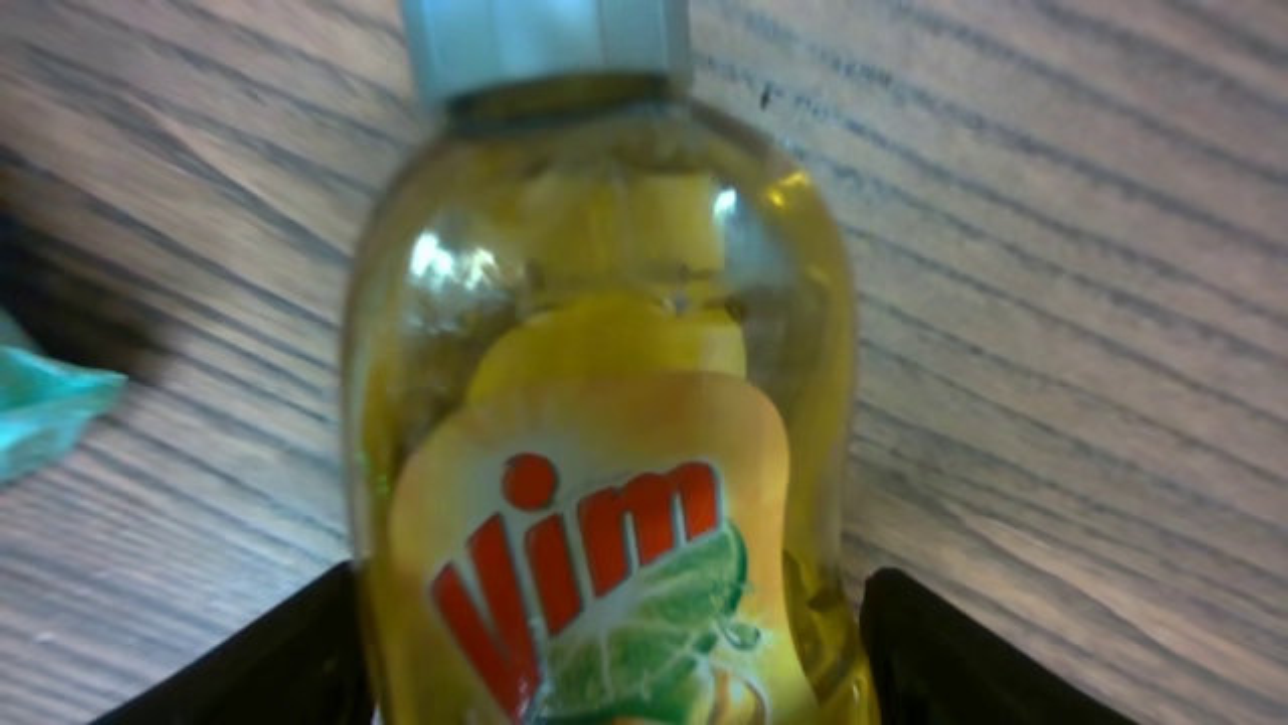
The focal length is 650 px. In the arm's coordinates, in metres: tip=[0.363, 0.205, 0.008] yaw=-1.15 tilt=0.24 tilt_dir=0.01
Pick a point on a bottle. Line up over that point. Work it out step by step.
Bottle: pixel (600, 313)
Where the gripper would land: (636, 599)
Offset right in the picture: about -0.005 m
Offset up in the picture: about 0.044 m
Picture right, in the arm's axes = (cos(yaw), sin(yaw)) = (cos(-1.15), sin(-1.15)) = (0.408, -0.913)
Picture up, in the arm's axes = (-sin(yaw), cos(yaw)) = (0.913, 0.408)
Move = offset right * picture right + offset up * picture up = -0.005 * (0.408, -0.913) + 0.044 * (0.913, 0.408) = (0.038, 0.023) m
Target = tip + move = (0.363, 0.205) + (0.038, 0.023) = (0.401, 0.228) m
Distance to move = sqrt(0.038^2 + 0.023^2) = 0.044 m
Already lined up (within 0.02 m)? 0.044 >= 0.02, so no
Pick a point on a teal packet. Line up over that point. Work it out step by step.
Teal packet: pixel (55, 393)
Where the gripper would land: (636, 599)
Offset right in the picture: about -0.077 m
Offset up in the picture: about 0.031 m
Picture right, in the arm's axes = (cos(yaw), sin(yaw)) = (cos(-1.15), sin(-1.15)) = (0.408, -0.913)
Picture up, in the arm's axes = (-sin(yaw), cos(yaw)) = (0.913, 0.408)
Move = offset right * picture right + offset up * picture up = -0.077 * (0.408, -0.913) + 0.031 * (0.913, 0.408) = (-0.003, 0.083) m
Target = tip + move = (0.363, 0.205) + (-0.003, 0.083) = (0.360, 0.288) m
Distance to move = sqrt((-0.003)^2 + 0.083^2) = 0.083 m
Already lined up (within 0.02 m)? 0.083 >= 0.02, so no
